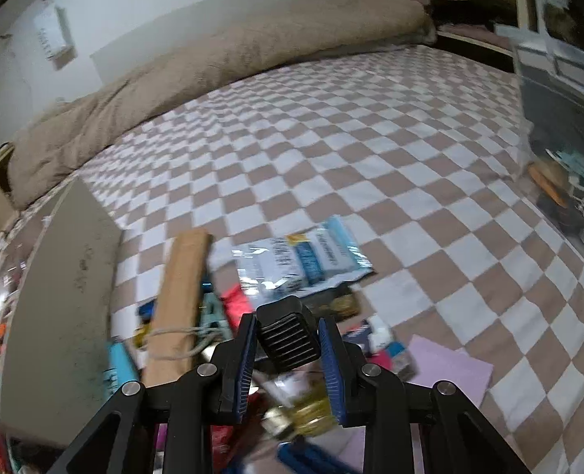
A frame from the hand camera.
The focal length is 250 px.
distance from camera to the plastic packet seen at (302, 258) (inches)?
7.6 inches
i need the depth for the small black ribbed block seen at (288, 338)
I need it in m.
0.110 metres
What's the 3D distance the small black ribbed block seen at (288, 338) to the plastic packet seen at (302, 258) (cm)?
9.0 centimetres
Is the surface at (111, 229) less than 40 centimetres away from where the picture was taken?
Yes
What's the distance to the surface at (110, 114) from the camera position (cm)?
66.4 centimetres
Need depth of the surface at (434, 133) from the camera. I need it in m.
0.306 metres
